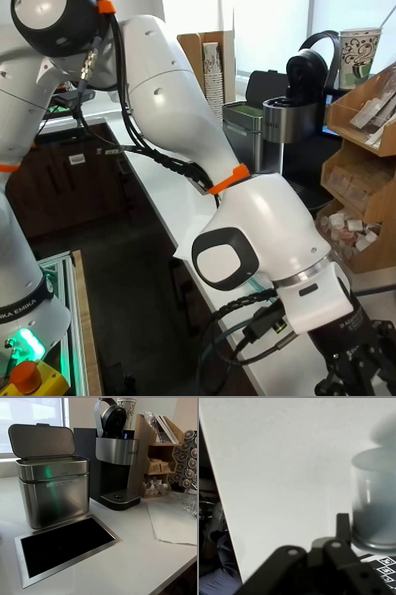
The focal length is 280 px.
Can you tell how far the counter at (275, 458) is from the camera? Tell me briefly.
Depth: 179 millimeters.
Camera-to-spot at pixel (209, 558) range? Answer in a sentence.
The depth is 1982 millimeters.
If you measured straight from the spot at pixel (383, 559) to the counter at (275, 458) with a ruler, what would you get? Tell me briefly.
Close to 245 millimeters.
Can you tell me whether the spot at pixel (383, 559) or the spot at pixel (208, 538) is closer to the camera? Answer in a sentence.
The spot at pixel (383, 559) is nearer the lens.
What is the depth value of the spot at pixel (330, 480)? Answer in a sentence.
The spot at pixel (330, 480) sits about 201 millimeters away.
